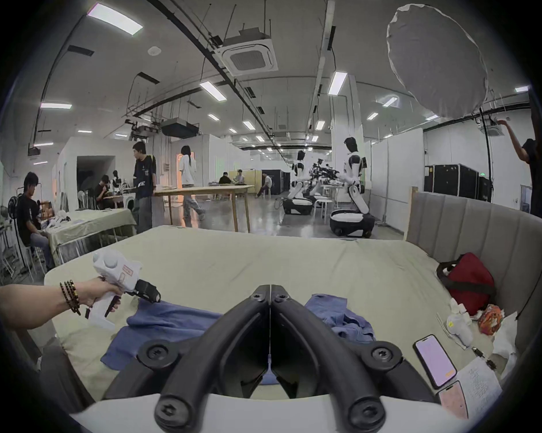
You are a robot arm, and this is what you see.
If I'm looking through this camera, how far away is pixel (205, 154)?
666.3 cm or so.
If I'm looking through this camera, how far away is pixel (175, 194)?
199.4 cm or so.
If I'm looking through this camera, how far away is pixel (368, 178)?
363.2 cm or so.
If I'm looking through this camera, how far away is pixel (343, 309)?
38.1 cm or so.
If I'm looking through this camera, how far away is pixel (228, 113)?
759.9 cm or so.
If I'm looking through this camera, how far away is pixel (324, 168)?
218.8 cm or so.
